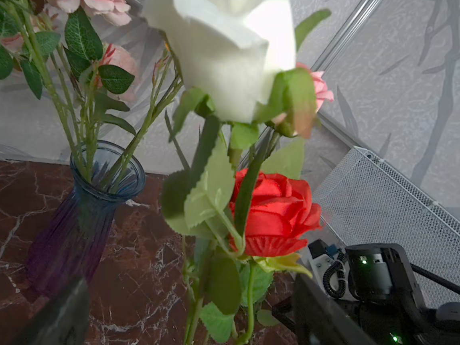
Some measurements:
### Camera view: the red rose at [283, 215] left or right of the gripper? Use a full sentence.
The side of the gripper that the red rose at [283, 215] is on is the right.

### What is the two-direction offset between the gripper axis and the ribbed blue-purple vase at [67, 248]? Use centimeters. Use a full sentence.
The sideways and vertical offset from the gripper's axis to the ribbed blue-purple vase at [67, 248] is 16.4 centimeters to the left and 20.5 centimeters down.

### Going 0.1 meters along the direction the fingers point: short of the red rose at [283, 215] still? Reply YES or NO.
NO.

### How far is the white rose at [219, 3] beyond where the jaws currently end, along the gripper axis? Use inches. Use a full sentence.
Moving straight along its axis, the tool tip reaches the level of the white rose at [219, 3] after 0.5 inches.

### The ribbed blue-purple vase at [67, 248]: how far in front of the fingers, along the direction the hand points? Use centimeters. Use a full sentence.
To be level with the ribbed blue-purple vase at [67, 248], the gripper must still advance 20.3 centimeters.

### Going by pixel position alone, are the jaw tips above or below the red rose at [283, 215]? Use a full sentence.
In the picture, the jaw tips are below the red rose at [283, 215].

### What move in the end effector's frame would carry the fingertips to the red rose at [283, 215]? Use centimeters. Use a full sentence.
In the end effector's own frame, reaching the red rose at [283, 215] takes a move of 6.3 centimeters to the right, 3.5 centimeters down and 7.3 centimeters forward.

